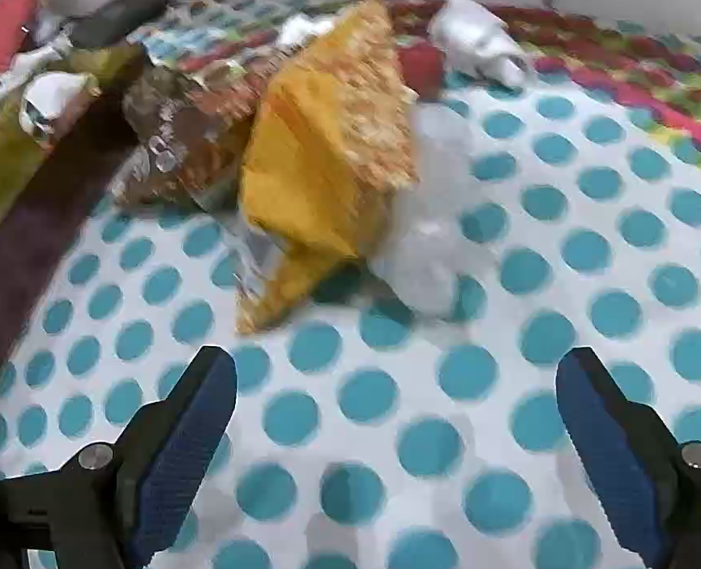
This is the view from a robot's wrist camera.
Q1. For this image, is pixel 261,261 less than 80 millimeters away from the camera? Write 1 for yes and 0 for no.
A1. 0

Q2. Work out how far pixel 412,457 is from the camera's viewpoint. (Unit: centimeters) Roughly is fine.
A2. 18 centimeters

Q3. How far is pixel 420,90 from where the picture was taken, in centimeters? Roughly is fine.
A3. 27 centimeters

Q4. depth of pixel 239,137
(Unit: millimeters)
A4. 223 millimeters

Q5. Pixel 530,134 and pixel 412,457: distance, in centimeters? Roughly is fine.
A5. 18 centimeters

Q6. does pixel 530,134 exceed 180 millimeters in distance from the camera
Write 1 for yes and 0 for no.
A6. 1

